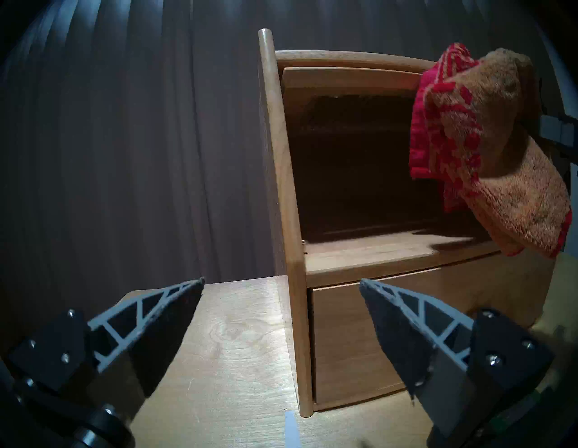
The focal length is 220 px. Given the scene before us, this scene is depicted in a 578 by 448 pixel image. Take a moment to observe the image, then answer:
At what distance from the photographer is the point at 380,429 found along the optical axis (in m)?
0.171

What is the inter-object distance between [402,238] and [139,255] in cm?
115.7

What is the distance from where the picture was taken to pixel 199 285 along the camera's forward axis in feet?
0.315

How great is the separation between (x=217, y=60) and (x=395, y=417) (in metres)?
1.266

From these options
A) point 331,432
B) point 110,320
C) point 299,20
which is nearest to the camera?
point 110,320

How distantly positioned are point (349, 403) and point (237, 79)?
1.156 metres

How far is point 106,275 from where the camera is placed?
100.8 centimetres

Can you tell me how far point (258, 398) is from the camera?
0.226 metres

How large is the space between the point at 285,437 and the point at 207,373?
0.440ft

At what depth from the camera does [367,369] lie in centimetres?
18.7

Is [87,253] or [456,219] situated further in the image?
[87,253]

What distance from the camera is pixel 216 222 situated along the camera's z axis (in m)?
1.025

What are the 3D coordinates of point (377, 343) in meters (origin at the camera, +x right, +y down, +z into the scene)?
(0.080, 0.106, 0.181)

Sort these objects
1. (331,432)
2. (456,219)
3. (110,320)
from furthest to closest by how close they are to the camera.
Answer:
(456,219) → (331,432) → (110,320)

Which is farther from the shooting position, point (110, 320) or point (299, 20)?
point (299, 20)

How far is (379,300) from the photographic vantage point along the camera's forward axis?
0.083 m

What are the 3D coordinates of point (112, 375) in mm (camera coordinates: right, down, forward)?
(-47, 41, 47)

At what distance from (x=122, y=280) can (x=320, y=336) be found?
1.232 metres

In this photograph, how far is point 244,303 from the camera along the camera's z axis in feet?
1.398

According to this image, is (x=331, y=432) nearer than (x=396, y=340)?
No

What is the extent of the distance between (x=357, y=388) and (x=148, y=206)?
3.554ft

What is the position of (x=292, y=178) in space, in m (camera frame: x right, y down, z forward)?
(0.005, -0.033, 0.158)

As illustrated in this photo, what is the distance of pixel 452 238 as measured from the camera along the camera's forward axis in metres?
0.208
